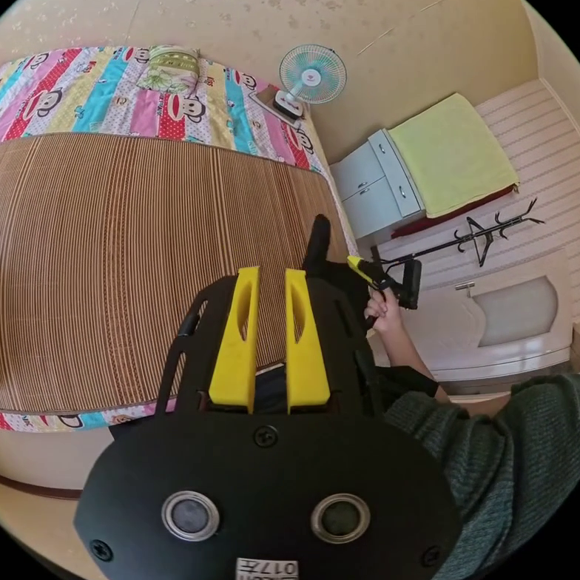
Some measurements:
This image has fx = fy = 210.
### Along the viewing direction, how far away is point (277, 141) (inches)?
Close to 33.0 inches.

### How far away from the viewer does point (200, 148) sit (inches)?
Close to 23.2 inches.

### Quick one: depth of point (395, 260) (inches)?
Looks like 79.7 inches.

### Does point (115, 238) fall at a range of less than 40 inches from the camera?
Yes

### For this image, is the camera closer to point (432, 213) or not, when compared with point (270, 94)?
No

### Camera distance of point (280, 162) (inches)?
Maybe 32.0 inches.

